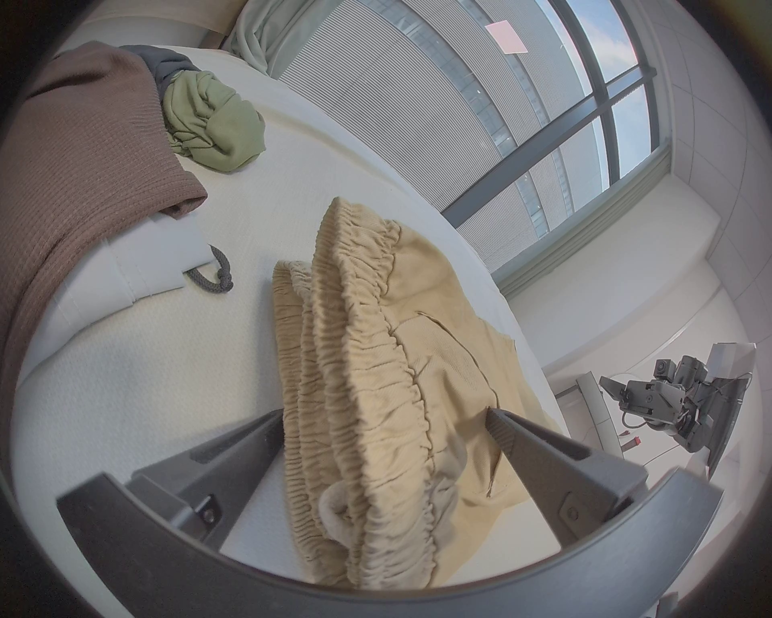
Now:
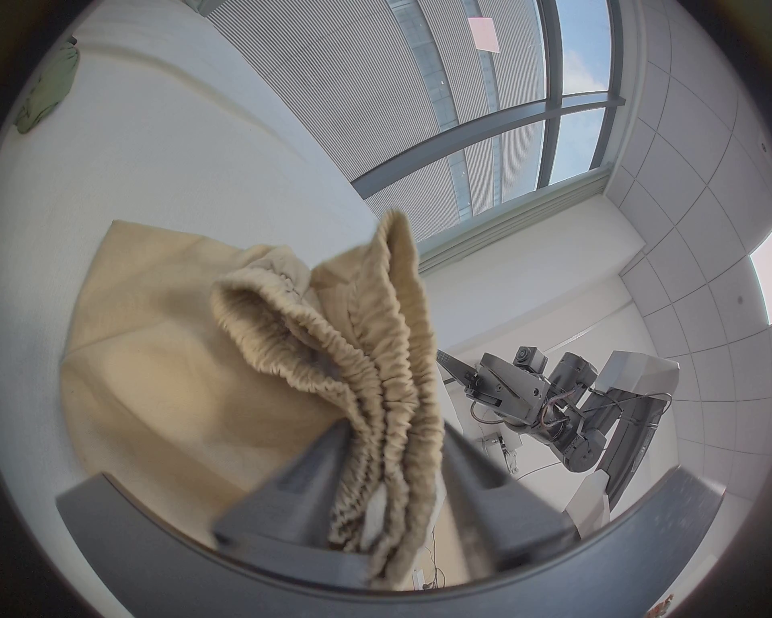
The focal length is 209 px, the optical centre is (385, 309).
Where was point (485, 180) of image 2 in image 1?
[560, 190]
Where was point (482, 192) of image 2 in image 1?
[559, 202]
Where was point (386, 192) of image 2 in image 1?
[472, 220]
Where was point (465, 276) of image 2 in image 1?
[556, 289]
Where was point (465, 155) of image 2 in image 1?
[537, 171]
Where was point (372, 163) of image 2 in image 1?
[455, 196]
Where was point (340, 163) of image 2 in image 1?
[426, 196]
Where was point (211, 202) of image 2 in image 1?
hidden
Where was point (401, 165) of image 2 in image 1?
[483, 192]
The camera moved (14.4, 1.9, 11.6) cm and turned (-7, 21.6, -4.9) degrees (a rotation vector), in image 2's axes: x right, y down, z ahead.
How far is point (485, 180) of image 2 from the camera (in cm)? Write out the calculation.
Match in image 1: (560, 190)
Lens distortion: too large to triangulate
Estimated depth ≈ 140.4 cm
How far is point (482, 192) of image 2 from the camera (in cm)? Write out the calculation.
Match in image 1: (559, 202)
Lens distortion: too large to triangulate
Estimated depth ≈ 150.6 cm
